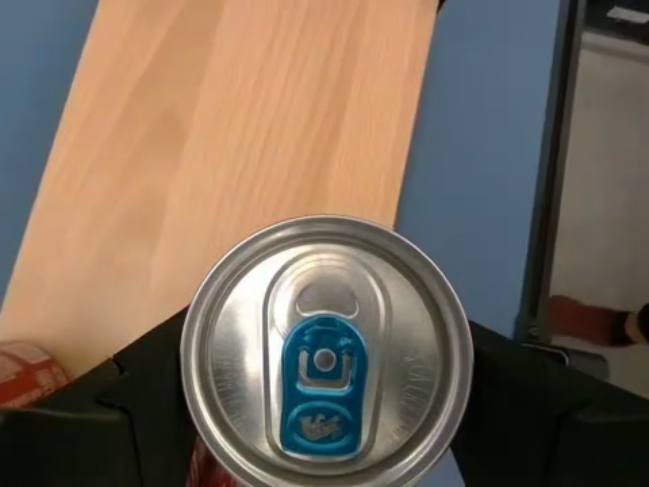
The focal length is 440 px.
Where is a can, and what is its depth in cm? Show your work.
Location: (326, 342)
Edge pixels: (181, 351), (472, 351)
Span in pixels = 472 - 181 = 291 px
True span ≈ 5.2 cm
Distance = focal length · true span / span in pixels = 440 · 5.2 / 291 = 7.9 cm
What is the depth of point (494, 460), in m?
0.08
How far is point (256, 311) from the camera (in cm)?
8.2
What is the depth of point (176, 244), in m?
0.24
